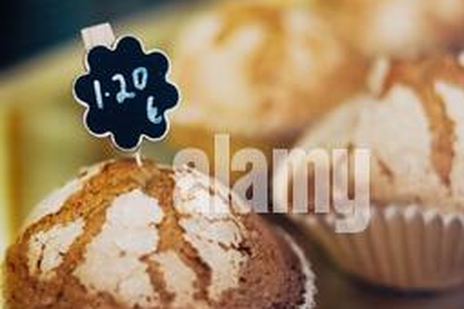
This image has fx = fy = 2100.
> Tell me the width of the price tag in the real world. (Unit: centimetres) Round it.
3 cm
